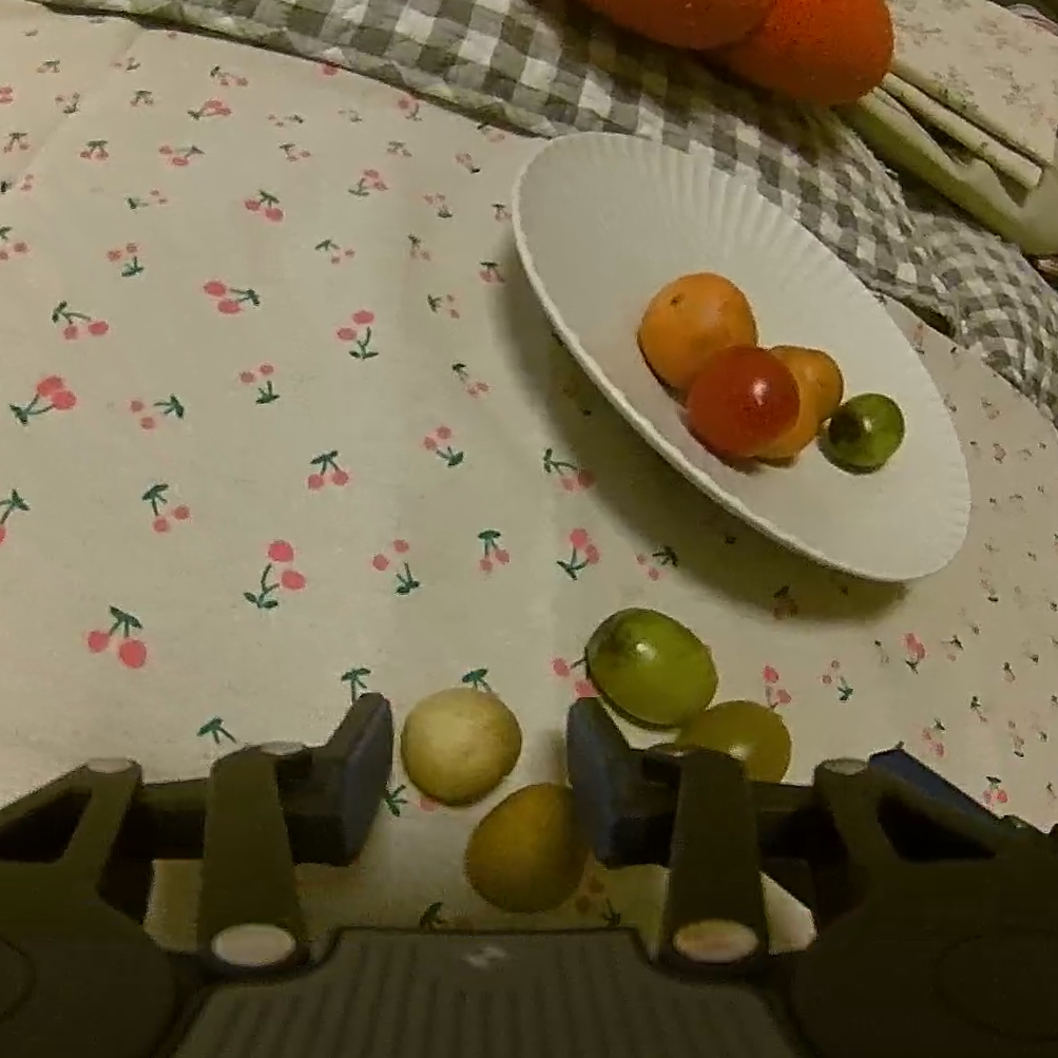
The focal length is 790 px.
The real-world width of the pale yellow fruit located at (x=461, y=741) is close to 2.5 centimetres.
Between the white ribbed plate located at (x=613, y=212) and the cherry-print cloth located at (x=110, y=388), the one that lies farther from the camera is the white ribbed plate.
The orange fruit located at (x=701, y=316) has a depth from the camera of 24.9 centimetres.
